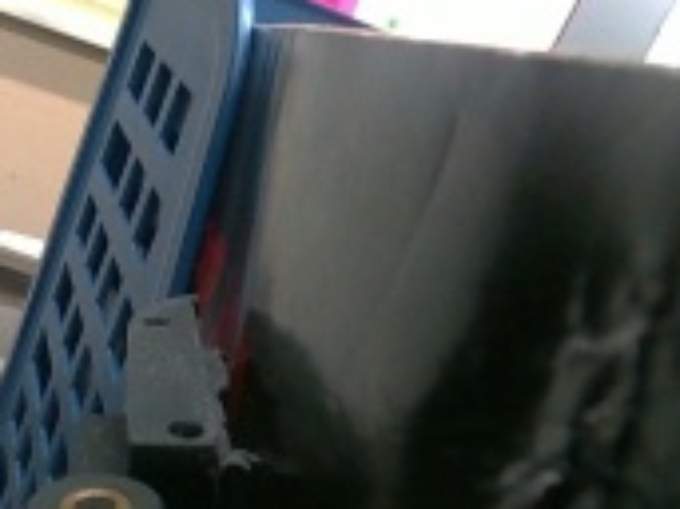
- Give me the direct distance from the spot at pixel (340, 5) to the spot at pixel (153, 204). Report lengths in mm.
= 1741
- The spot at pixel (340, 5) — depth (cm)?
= 182.9
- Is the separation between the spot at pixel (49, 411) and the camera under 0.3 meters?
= yes
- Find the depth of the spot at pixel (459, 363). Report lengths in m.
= 0.065
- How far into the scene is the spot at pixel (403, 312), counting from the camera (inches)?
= 2.8
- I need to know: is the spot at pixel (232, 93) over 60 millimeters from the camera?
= yes
